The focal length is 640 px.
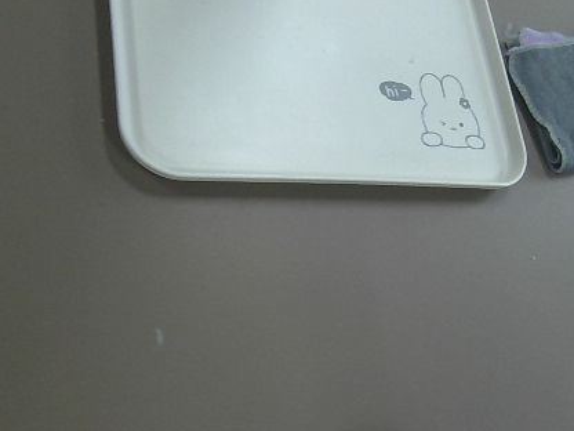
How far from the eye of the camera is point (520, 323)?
448 millimetres

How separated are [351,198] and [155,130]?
0.13 m

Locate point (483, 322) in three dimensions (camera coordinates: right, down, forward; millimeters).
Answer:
(136, 74, 435)

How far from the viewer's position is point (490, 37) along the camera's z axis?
0.53 metres

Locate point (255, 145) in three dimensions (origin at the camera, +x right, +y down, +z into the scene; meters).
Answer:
(-0.019, -0.044, 0.411)

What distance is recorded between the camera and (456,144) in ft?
1.58

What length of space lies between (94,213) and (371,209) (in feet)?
0.59

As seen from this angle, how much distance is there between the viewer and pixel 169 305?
354 millimetres

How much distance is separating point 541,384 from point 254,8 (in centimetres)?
32.8

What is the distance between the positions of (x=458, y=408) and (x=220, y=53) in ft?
0.91

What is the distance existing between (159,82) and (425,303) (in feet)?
0.72

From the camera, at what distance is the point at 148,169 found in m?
0.37

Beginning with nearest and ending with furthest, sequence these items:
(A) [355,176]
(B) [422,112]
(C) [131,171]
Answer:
(C) [131,171] → (A) [355,176] → (B) [422,112]

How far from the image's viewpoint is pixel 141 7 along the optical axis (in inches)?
16.35

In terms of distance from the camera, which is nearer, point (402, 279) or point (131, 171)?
point (131, 171)

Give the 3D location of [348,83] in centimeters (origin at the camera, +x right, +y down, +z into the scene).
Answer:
(4.4, -9.3, 46.1)

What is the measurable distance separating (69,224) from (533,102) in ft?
1.23

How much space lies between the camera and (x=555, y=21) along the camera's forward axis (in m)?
0.59

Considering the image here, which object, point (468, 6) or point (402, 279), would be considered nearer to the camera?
point (402, 279)

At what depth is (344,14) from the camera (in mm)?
483

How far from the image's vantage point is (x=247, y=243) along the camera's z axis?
0.39 m

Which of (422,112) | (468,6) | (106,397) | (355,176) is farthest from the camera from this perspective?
(468,6)

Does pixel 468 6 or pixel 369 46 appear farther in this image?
pixel 468 6
